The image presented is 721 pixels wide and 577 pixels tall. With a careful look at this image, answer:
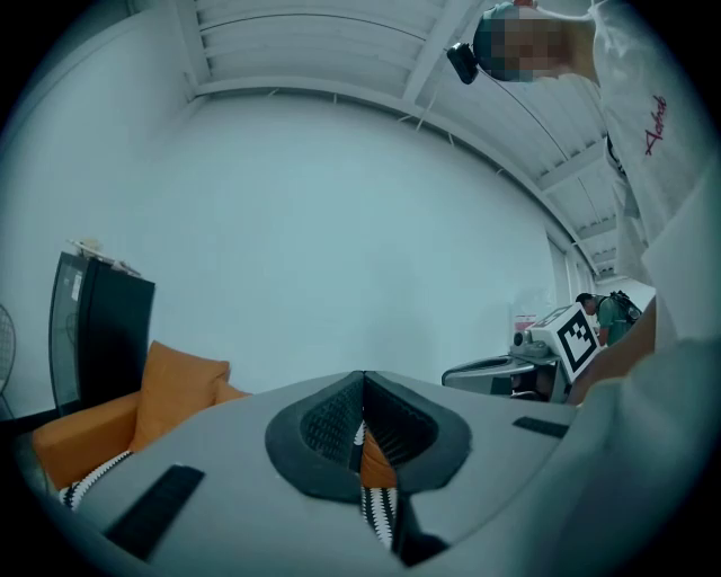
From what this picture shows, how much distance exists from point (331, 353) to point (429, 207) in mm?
1006

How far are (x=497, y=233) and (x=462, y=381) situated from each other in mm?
1462

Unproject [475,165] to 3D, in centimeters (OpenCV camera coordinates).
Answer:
(110.0, -117.5, 124.3)

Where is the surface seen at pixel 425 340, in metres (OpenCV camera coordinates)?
(0.323, 0.276, 0.813)

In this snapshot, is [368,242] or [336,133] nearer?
[368,242]

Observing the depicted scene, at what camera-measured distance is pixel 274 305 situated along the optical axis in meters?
0.68

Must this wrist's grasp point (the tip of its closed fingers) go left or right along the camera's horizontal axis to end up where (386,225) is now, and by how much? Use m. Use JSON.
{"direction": "right", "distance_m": 0.128}

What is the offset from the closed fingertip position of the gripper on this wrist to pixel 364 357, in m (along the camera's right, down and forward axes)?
(0.005, 0.267, 0.622)

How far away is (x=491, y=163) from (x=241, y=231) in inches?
90.98

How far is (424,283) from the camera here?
0.87 m

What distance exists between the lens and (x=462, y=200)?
3.531 ft

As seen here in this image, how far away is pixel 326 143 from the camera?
0.89 m

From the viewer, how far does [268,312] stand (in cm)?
66.9

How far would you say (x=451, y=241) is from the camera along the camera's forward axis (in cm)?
97.0

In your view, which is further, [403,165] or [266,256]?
[403,165]

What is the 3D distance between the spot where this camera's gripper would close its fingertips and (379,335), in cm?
68.3

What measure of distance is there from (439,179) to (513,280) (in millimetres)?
960

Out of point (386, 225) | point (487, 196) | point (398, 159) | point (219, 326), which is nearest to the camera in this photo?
point (219, 326)

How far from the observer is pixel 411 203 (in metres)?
0.95

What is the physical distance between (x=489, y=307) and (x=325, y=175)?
51.33 inches

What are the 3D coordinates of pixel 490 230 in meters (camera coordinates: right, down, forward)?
(1.000, -0.439, 1.098)

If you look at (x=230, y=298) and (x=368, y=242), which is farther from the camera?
(x=368, y=242)

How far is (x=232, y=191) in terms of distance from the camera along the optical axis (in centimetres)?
70.3

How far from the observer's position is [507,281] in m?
1.06

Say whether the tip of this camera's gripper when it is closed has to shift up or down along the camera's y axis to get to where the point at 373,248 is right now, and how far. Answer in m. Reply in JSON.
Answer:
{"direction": "up", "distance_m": 0.246}

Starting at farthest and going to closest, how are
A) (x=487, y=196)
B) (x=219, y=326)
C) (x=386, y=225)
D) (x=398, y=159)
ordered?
(x=487, y=196)
(x=398, y=159)
(x=386, y=225)
(x=219, y=326)

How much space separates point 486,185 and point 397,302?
57.13 inches
